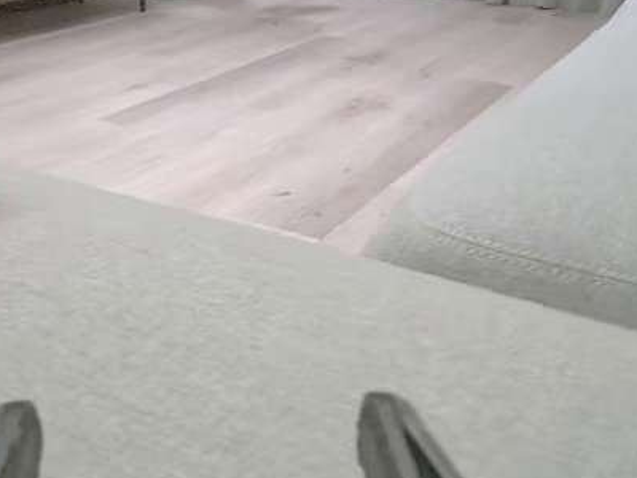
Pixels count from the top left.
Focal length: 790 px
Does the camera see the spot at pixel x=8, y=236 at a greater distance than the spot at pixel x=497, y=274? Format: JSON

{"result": false}

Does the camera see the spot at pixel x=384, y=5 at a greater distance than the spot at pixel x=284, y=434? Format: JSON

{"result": true}

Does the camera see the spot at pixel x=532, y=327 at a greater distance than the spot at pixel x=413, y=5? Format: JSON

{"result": false}

